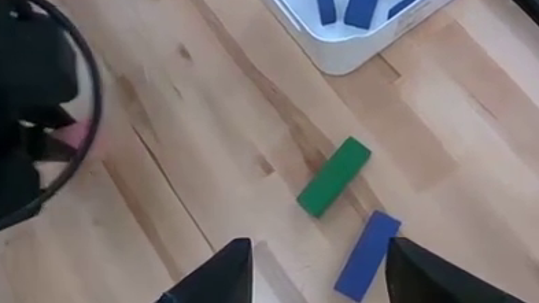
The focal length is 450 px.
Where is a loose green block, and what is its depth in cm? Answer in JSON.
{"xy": [333, 177], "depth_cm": 38.4}
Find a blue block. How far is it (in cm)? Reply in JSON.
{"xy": [368, 255], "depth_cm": 36.7}
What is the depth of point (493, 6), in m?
0.412
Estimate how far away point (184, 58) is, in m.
0.442
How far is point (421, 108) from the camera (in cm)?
40.1
